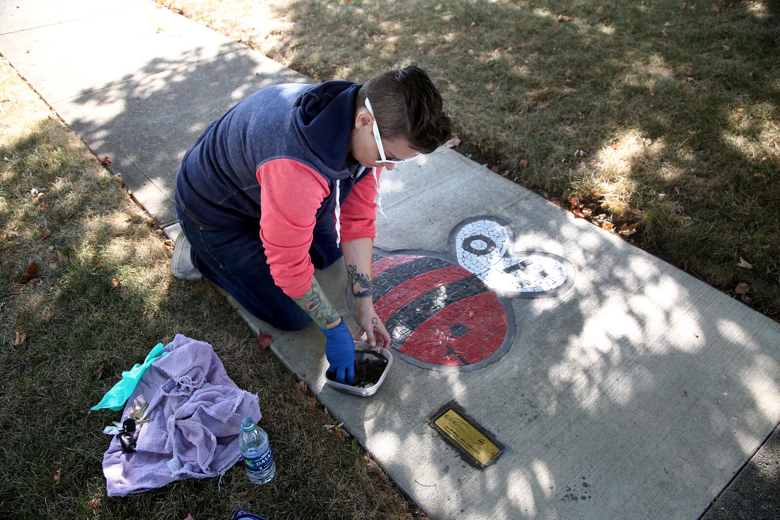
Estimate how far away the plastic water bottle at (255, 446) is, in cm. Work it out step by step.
Edge pixels: (246, 417), (263, 483)
Actual size: about 26.9 cm
Size in pixels = sqrt((263 - 246)^2 + (483 - 417)^2) = 68 px
Focal length: about 510 px
Distance from the camera = focal length * actual size / size in pixels = 510 * 26.9 / 68 = 201.8 cm
